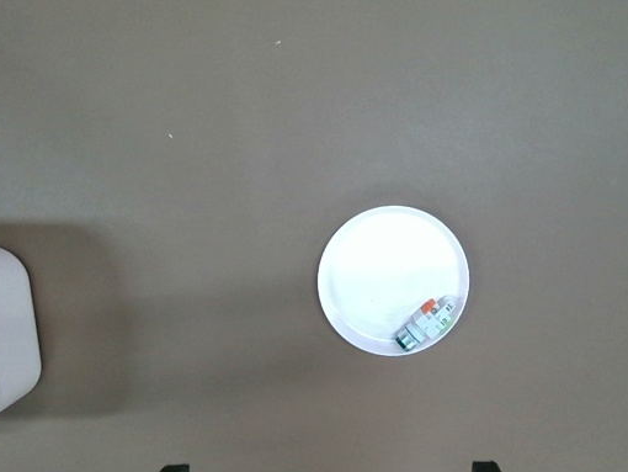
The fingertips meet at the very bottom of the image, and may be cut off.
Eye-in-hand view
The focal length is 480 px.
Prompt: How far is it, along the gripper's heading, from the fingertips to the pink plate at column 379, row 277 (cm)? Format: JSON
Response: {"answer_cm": 44.1}

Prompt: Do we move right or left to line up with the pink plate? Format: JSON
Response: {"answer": "right"}

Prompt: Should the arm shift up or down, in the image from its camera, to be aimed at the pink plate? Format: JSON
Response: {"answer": "up"}

